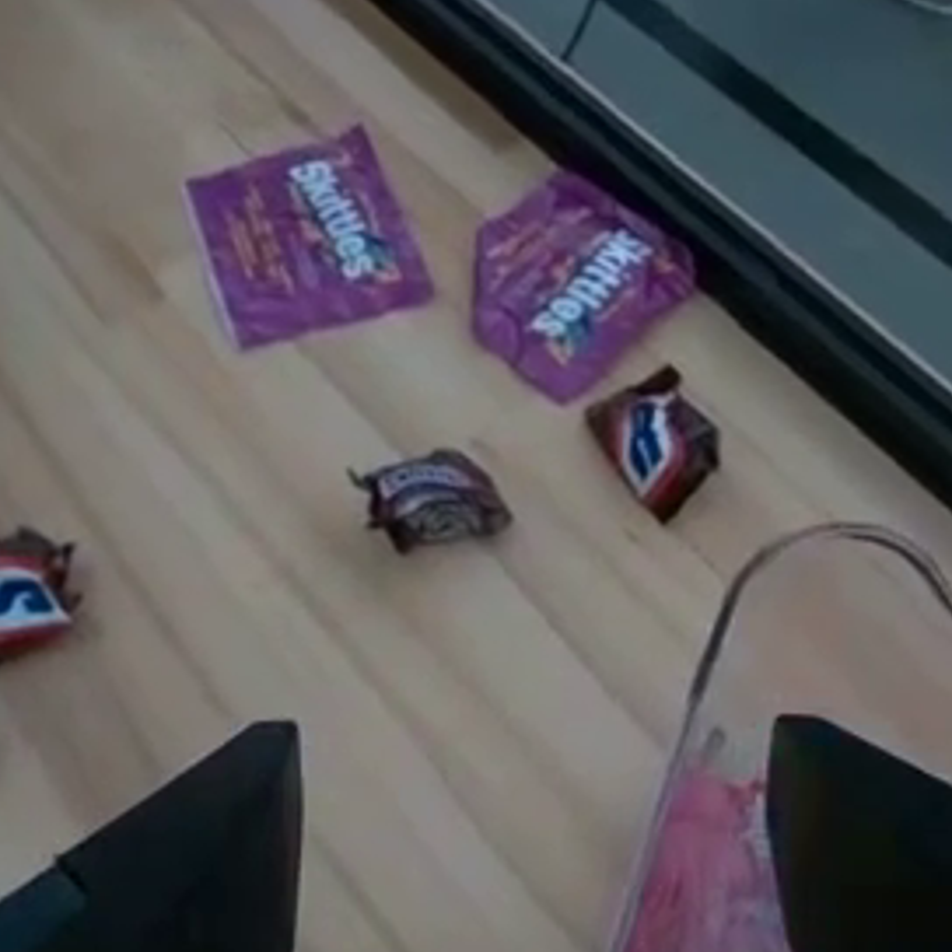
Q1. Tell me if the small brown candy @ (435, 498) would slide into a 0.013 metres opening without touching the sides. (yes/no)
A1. No

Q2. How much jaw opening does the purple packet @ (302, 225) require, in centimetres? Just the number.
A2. 7.3

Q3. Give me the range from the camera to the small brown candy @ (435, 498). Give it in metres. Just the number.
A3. 0.338

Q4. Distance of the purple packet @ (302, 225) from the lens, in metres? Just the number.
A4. 0.415

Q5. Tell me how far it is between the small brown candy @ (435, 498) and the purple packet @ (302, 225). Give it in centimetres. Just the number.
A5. 13.8

